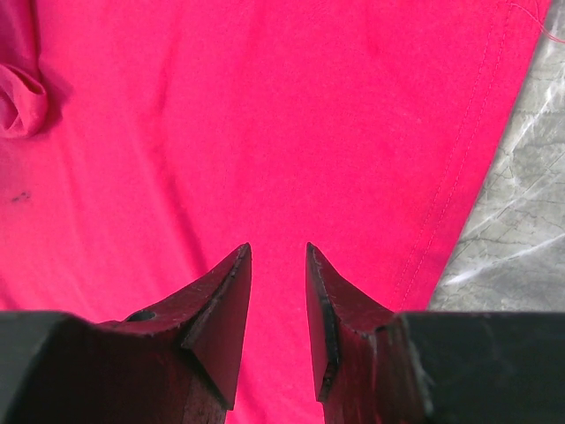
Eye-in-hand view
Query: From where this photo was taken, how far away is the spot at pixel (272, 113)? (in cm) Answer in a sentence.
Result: The spot at pixel (272, 113) lies at roughly 22.1 cm from the camera.
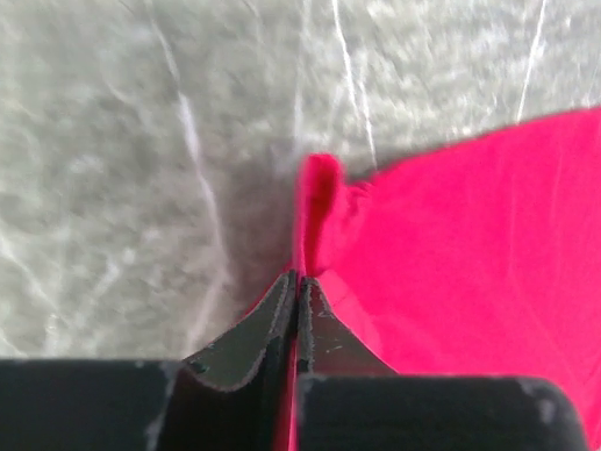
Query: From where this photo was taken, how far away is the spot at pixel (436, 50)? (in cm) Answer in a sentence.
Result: The spot at pixel (436, 50) lies at roughly 29.1 cm from the camera.
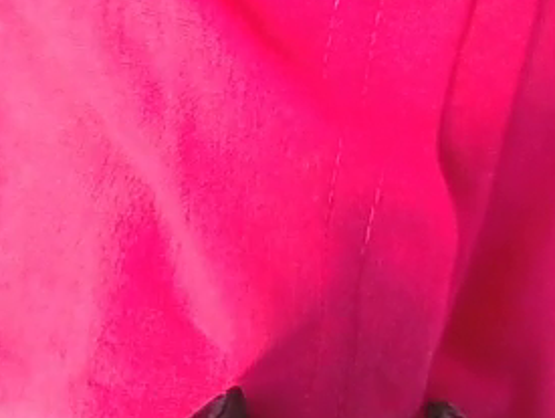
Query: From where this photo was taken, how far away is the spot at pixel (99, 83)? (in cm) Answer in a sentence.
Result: The spot at pixel (99, 83) lies at roughly 13.0 cm from the camera.
